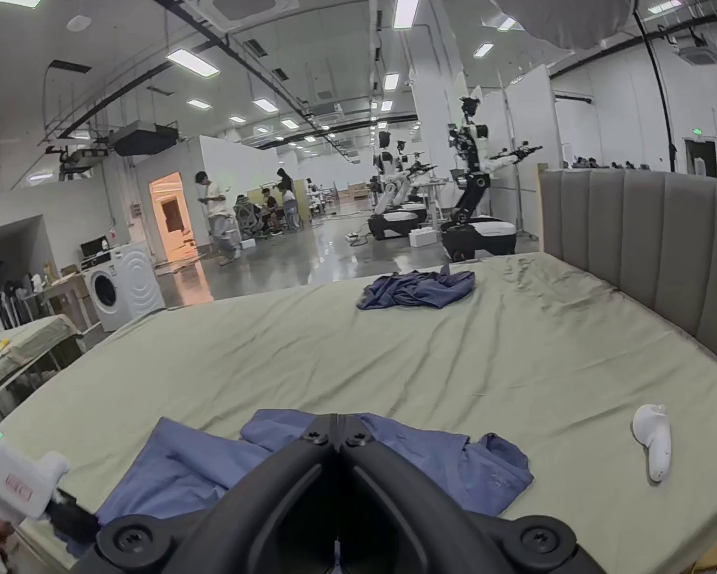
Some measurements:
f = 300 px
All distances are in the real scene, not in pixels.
the spot at pixel (282, 291)–the spot at pixel (490, 162) distance	6.9 ft
the spot at pixel (126, 315) camera depth	7.7 ft
true distance the spot at pixel (266, 432) to the spot at pixel (382, 261)	9.3 ft
farther target (the spot at pixel (438, 241), the spot at pixel (82, 341))	the spot at pixel (438, 241)
camera distance difference the spot at pixel (282, 291) vs the spot at pixel (266, 432)	2.5 ft
the spot at pixel (382, 261) distance to camera	10.4 ft
